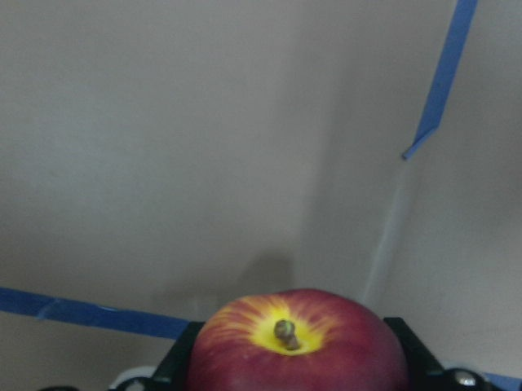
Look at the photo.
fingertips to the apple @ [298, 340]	33 millimetres
